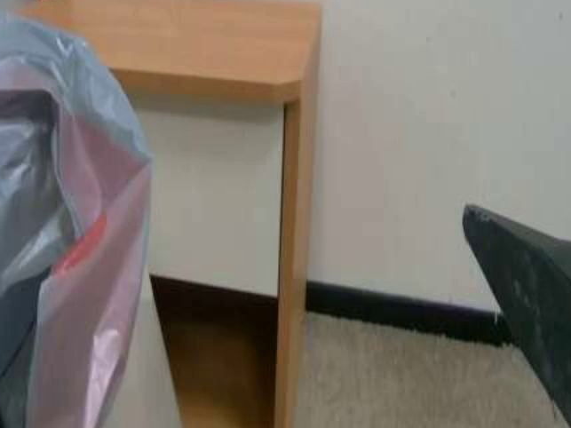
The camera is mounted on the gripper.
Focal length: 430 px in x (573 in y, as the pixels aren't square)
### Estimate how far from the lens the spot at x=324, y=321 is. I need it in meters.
About 0.865 m

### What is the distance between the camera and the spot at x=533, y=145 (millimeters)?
About 726 mm

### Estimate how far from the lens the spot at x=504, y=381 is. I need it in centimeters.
About 79.4 cm

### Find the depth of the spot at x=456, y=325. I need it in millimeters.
About 865 mm

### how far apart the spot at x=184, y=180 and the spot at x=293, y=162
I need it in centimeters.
About 10.5 cm

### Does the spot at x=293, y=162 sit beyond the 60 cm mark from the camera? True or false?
False

